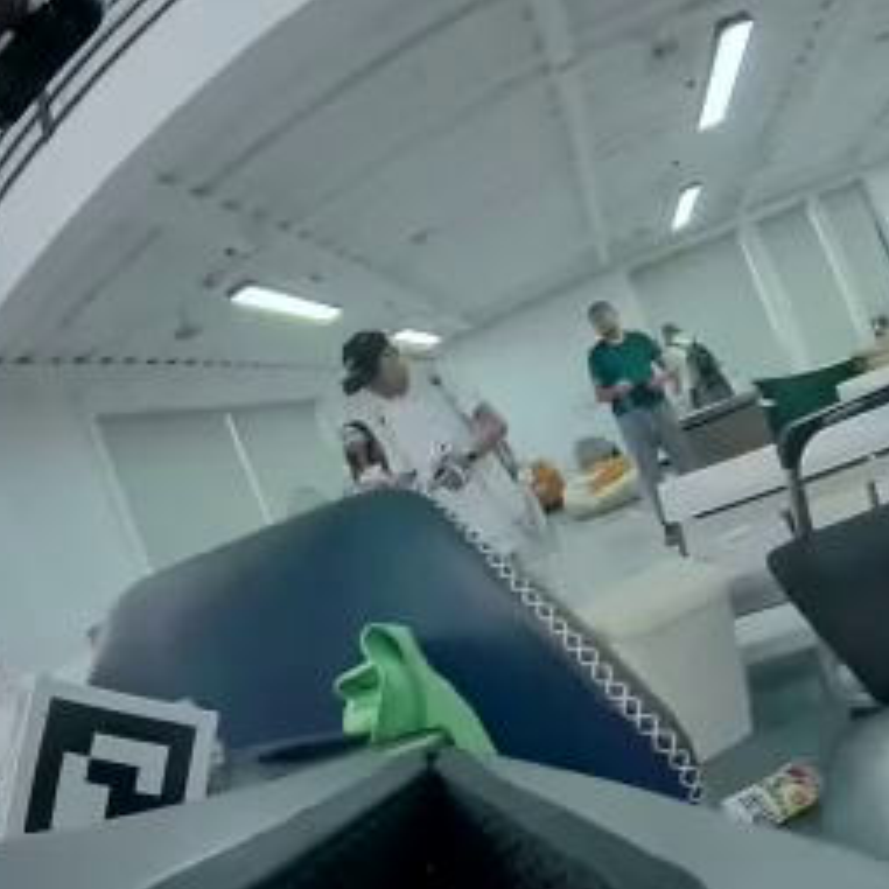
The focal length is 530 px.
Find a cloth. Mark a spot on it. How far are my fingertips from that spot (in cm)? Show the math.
Where the fingertips would meet: at (397, 744), depth ≈ 10.7 cm
Cloth: at (400, 698), depth ≈ 25.9 cm
Forward = object depth - fingertip depth = 25.9 - 10.7 = 15.2 cm
Right of the fingertips ≈ -0.8 cm
Down from the fingertips ≈ 5.0 cm
Total distance = sqrt(forward^2 + right^2 + down^2) = sqrt(15.2^2 + (-0.8)^2 + 5.0^2) = 16.0 cm
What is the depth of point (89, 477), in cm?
359.1
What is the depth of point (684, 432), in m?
3.926
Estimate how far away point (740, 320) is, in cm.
536.7
